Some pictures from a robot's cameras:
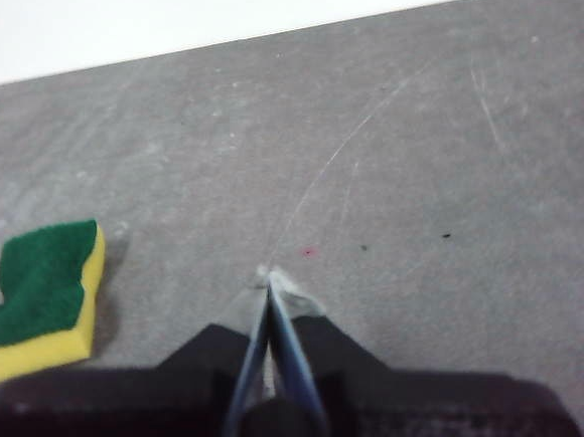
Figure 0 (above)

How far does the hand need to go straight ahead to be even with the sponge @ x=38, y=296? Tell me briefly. 119 mm in the pointing direction.
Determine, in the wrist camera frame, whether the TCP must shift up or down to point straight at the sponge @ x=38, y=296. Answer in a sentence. Camera frame says down.
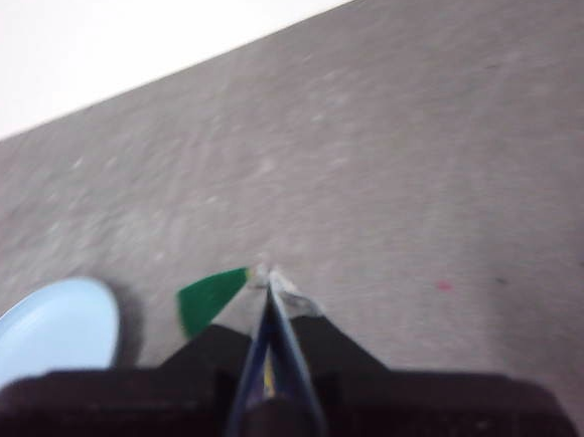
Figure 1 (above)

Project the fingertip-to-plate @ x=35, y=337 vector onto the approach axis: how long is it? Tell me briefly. 273 mm from the fingertips.
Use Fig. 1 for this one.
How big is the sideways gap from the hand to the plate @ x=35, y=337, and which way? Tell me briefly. Probably 242 mm to the left.
